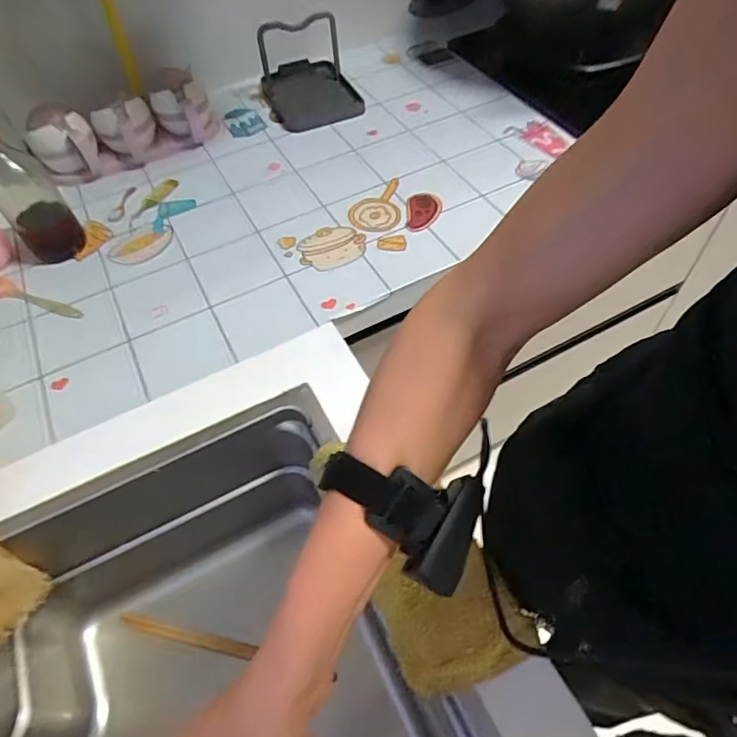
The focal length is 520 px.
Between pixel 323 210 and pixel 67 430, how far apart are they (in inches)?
16.74

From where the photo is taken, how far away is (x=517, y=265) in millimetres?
254

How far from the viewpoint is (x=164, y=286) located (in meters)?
0.661

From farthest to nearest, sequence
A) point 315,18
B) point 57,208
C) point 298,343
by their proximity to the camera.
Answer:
1. point 315,18
2. point 57,208
3. point 298,343

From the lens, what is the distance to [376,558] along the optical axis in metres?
0.280

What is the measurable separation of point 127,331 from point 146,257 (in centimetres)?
12.9

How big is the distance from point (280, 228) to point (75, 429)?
0.352m

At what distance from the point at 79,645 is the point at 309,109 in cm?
83.1

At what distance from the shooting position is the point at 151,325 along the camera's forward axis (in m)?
0.623

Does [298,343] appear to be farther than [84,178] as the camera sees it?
No

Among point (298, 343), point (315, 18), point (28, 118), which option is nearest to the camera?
point (298, 343)

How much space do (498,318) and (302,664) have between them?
20.8 cm

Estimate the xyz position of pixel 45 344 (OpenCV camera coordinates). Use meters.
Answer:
(-0.381, -0.028, 0.618)

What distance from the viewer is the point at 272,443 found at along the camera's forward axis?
56.9 cm

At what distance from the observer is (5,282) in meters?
0.677

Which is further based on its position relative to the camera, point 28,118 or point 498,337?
point 28,118

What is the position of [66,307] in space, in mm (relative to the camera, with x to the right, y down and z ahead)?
(-376, -76, 651)

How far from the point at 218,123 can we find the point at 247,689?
0.866 m

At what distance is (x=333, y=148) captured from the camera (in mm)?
809

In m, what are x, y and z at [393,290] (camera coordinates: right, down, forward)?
(0.031, -0.095, 0.624)

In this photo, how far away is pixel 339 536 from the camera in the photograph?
0.275m

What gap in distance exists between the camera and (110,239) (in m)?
0.729

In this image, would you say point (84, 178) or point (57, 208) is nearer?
point (57, 208)
